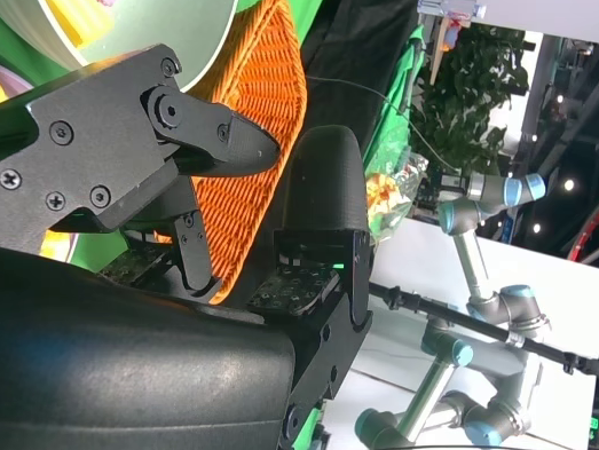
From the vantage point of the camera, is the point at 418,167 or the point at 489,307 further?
the point at 489,307

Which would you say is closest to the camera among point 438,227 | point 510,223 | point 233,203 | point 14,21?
point 14,21

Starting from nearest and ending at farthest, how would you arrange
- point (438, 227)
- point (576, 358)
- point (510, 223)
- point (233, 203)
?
point (233, 203), point (576, 358), point (438, 227), point (510, 223)

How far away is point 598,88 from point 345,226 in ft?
19.617

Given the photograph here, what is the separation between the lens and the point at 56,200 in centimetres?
9.2

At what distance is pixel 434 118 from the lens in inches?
172.10

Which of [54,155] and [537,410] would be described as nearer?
[54,155]

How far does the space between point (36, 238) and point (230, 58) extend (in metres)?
0.323

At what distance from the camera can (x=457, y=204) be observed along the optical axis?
1.561 meters

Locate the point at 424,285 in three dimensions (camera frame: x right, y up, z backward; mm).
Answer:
(569, -277, -2015)

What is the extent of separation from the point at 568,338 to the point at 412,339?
683mm

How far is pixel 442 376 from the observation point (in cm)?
139.1

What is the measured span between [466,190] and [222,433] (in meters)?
1.234

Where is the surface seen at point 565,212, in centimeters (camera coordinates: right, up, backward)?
(318.8, 15.1, -525.3)

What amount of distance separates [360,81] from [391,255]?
1140 millimetres

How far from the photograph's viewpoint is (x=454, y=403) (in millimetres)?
1588

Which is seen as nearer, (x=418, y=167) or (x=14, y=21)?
(x=14, y=21)

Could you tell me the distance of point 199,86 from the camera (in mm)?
370

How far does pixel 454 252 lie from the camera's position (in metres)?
2.044

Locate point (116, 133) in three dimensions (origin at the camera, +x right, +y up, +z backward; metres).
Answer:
(-0.043, 0.021, -0.104)

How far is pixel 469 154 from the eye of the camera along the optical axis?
4.310 metres

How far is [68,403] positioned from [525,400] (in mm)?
1782

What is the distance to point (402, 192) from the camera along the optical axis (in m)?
1.082
